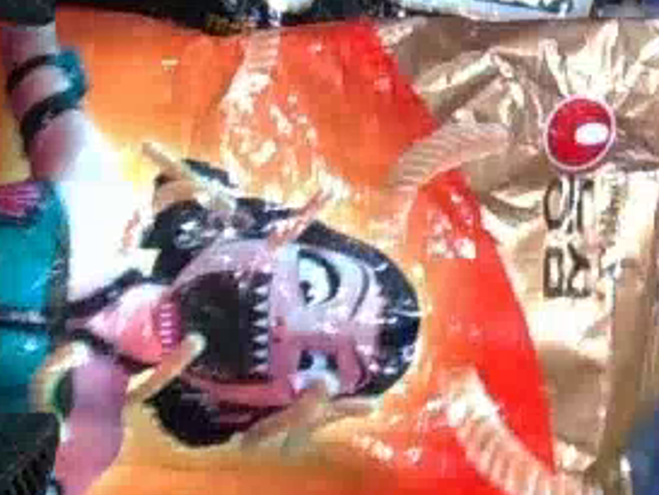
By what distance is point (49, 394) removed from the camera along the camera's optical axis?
0.204 metres

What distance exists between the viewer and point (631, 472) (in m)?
0.219

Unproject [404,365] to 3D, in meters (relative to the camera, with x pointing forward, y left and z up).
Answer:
(0.199, -0.016, -0.025)

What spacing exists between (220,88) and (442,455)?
9.0cm

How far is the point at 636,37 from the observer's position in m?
0.185

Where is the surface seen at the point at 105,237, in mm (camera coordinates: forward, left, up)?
(198, 45, 2)

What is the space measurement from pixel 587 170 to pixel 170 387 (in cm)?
9.7

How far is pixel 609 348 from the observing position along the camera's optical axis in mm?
199

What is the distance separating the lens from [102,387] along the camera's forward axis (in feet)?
0.666

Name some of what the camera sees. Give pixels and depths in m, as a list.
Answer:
- orange snack bag (331, 341): 0.198 m

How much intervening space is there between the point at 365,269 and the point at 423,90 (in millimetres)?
38

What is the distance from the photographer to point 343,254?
19.5cm

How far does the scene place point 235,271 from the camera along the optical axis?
0.643ft

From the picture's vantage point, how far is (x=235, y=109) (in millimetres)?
193

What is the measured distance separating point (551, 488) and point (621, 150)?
0.248 ft
